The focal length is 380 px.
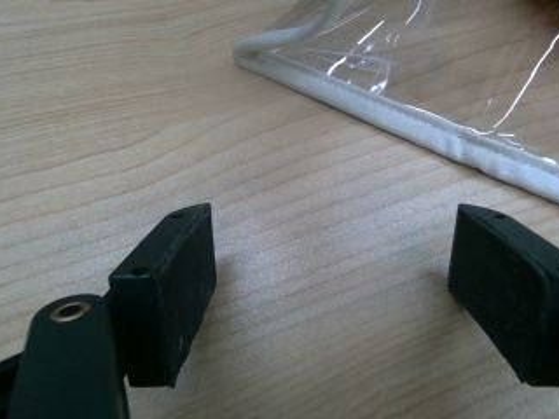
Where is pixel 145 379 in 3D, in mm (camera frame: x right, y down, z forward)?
(-25, 32, 73)

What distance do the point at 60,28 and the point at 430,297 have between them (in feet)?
0.70

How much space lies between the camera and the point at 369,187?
0.544 ft

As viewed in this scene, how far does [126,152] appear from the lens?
0.16 metres

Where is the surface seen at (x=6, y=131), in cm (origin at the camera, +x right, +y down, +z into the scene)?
(-11.3, -3.2, 16.2)

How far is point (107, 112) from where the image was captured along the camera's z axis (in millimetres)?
170

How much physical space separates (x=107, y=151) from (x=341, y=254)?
105 mm

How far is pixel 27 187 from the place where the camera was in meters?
0.15

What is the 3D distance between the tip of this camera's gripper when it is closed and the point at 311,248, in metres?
0.03

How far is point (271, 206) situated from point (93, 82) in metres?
0.10

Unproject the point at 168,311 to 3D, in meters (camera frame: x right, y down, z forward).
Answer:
(-0.021, 0.019, 0.071)

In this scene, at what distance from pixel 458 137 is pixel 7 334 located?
19.4 cm

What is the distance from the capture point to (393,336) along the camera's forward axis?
12.9 centimetres

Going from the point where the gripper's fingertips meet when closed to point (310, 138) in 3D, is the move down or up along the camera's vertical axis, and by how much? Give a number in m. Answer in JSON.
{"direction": "up", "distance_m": 0.041}

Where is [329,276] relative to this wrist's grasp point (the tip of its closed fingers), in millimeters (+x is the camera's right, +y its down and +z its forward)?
(3, 17, 25)

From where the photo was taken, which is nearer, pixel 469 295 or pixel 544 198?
pixel 469 295

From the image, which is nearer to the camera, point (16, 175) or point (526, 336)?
point (526, 336)

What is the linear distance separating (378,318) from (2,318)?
125 millimetres

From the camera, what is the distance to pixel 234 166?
6.38 inches

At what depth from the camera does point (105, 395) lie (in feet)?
0.16

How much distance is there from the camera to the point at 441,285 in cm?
14.2

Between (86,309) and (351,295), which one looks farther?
(351,295)

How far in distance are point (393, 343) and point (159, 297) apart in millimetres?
91

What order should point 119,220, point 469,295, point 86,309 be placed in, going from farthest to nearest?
point 119,220, point 469,295, point 86,309

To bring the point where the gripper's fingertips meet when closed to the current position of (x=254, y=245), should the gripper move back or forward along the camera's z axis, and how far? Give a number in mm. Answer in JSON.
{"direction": "forward", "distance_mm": 29}

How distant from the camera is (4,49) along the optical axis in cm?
18.2

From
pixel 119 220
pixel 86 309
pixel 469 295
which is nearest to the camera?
pixel 86 309
